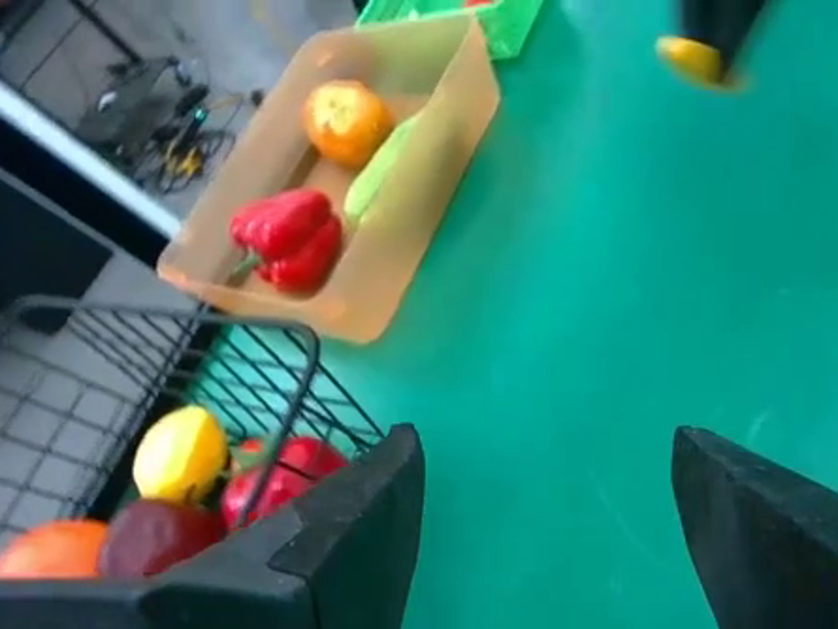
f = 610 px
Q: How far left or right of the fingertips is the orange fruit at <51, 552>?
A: Left: 0.268 meters.
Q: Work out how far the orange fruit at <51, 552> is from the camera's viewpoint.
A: 0.350 meters.
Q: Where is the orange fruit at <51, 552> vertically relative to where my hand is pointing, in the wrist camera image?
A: Down: 0.178 meters.
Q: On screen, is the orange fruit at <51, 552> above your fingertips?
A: No.
